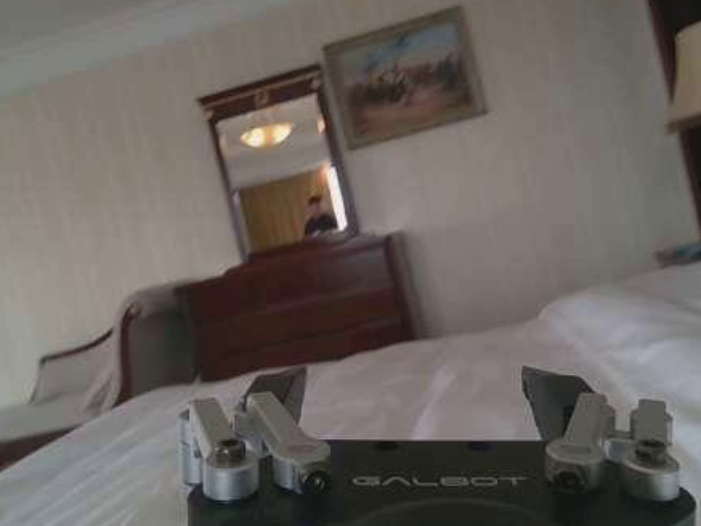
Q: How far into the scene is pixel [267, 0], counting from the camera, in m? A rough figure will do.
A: ~3.54 m
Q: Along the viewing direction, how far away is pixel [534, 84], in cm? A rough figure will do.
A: ~332 cm
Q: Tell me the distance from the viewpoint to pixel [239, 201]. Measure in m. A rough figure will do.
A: ~3.64 m
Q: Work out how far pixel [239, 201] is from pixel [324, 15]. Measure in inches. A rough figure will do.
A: ~45 in
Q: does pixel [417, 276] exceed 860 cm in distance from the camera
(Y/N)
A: N
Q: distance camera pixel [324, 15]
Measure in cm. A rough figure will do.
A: ~349 cm
